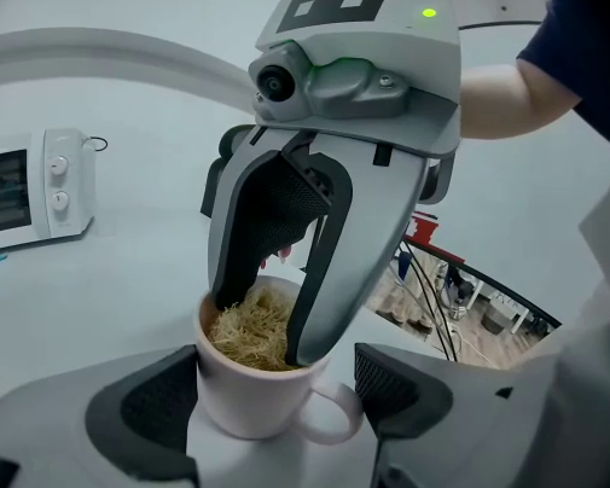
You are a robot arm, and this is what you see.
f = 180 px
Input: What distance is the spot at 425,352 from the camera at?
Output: Close to 22.0 centimeters.
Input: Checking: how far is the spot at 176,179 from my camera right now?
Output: It's 75.8 centimeters away.
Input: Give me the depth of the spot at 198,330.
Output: About 5.4 centimeters.
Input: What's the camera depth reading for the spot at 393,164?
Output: The spot at 393,164 sits about 8.2 centimeters away.
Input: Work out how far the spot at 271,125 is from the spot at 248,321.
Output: Best guess: 12.4 centimeters.
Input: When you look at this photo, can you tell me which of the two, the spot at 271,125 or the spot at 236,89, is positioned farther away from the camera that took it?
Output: Farther: the spot at 236,89
